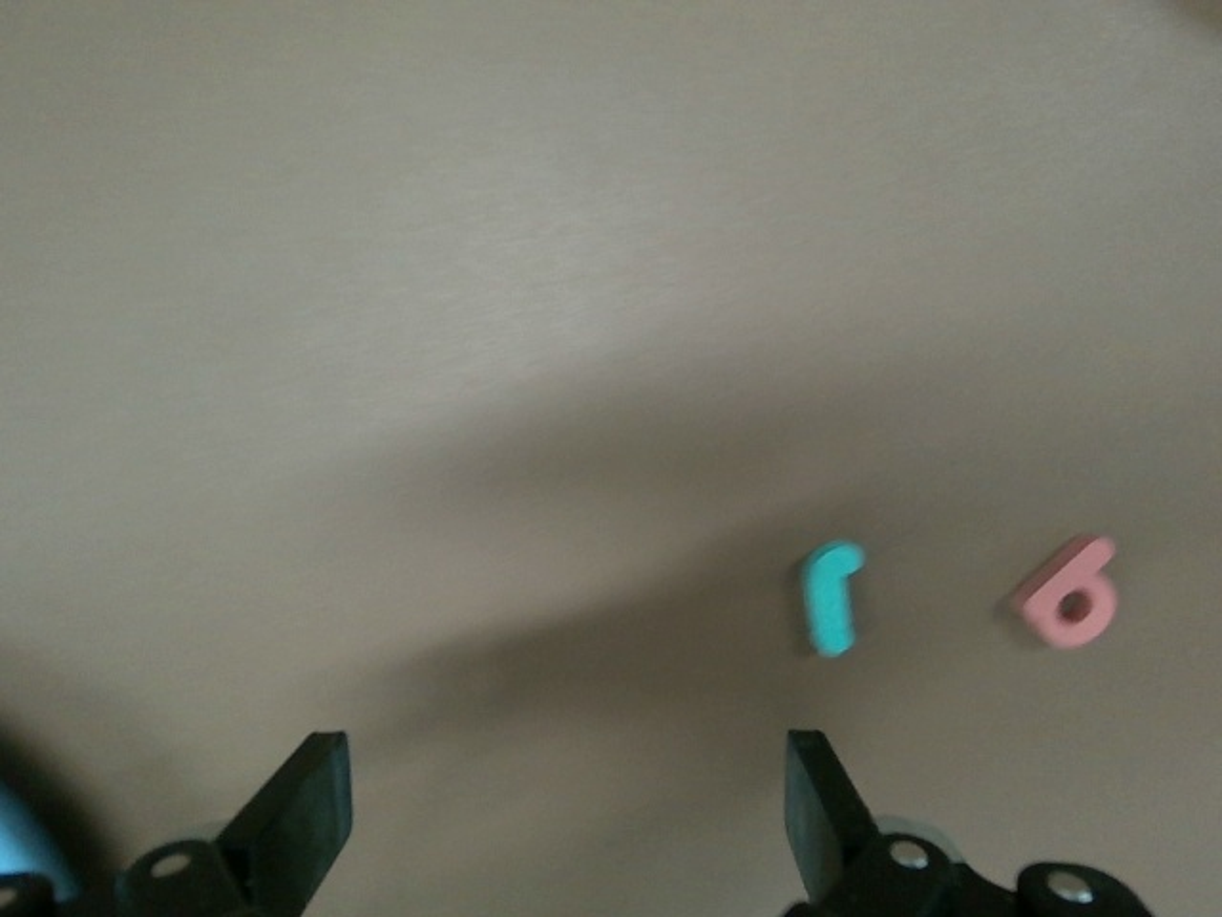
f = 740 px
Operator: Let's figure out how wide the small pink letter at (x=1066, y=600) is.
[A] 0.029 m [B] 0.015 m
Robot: A
